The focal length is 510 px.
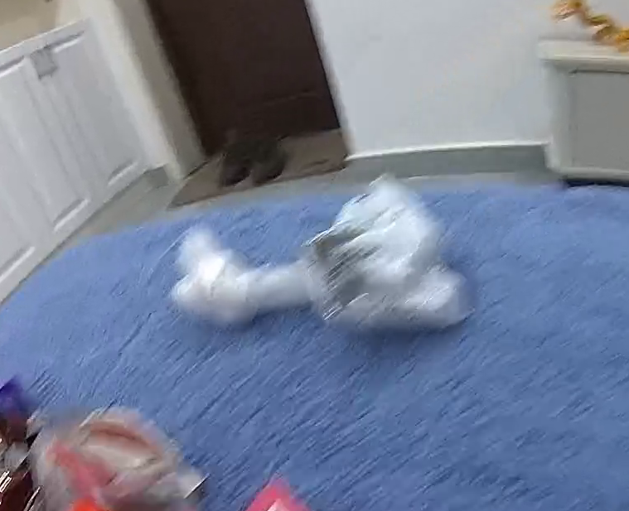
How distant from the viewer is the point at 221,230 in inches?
13.91

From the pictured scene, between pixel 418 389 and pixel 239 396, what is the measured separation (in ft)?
0.243

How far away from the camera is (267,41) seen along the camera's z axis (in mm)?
2099

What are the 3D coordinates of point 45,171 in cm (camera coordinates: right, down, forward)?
(-104.9, -39.7, 181.3)

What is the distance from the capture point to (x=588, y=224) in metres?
0.235

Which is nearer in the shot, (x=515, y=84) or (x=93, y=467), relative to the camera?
(x=93, y=467)

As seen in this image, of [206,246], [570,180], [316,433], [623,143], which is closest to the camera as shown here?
[316,433]

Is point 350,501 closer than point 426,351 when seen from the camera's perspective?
Yes

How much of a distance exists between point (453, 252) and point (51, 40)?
218.9cm

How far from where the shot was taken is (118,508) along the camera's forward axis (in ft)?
0.456

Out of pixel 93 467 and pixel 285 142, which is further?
pixel 285 142

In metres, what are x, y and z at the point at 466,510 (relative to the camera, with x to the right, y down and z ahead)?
(0.044, 0.072, 0.127)

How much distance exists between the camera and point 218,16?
6.888ft

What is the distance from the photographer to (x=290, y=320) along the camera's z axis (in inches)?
9.24

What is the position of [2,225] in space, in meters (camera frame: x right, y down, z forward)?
(-1.131, -0.186, 1.621)

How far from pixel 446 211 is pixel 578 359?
0.132 metres

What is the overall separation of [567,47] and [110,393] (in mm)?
1188

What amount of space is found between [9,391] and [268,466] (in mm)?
180

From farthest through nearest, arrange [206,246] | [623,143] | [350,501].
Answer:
1. [623,143]
2. [206,246]
3. [350,501]

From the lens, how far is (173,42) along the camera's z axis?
2.234 meters

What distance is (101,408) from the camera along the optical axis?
0.745ft

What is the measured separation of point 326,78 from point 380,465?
2.124 meters

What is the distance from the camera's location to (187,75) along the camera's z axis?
7.602 ft
